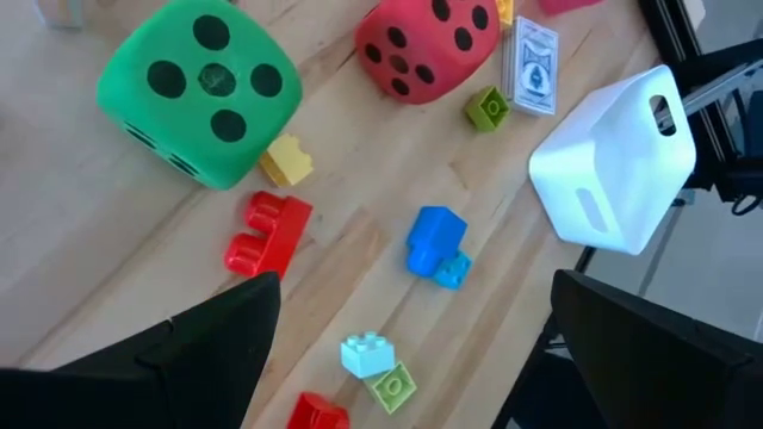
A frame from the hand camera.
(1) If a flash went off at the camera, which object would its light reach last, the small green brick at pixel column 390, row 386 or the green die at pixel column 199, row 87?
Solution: the small green brick
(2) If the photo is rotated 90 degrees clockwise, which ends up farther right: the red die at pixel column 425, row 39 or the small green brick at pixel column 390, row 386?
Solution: the red die
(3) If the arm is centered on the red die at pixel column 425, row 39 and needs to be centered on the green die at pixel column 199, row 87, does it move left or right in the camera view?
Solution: left
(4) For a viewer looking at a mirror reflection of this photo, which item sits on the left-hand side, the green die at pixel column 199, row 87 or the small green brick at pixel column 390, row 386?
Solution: the small green brick
